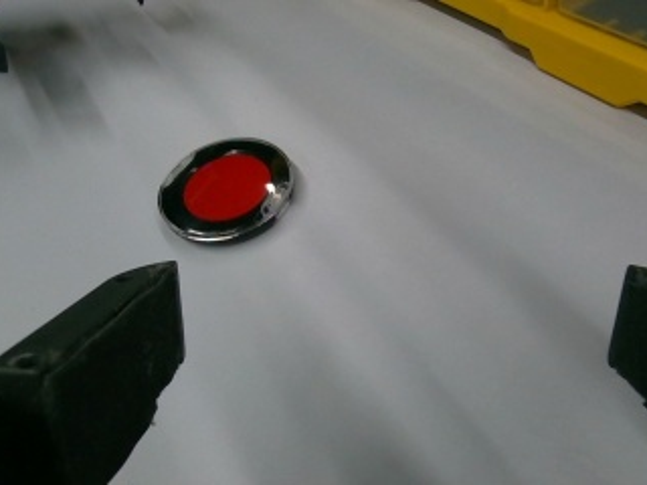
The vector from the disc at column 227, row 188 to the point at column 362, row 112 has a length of 0.084m.
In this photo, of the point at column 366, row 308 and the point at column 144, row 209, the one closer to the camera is the point at column 366, row 308.
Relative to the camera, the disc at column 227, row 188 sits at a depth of 0.201m.
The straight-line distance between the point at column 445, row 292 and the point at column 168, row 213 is 0.122m.
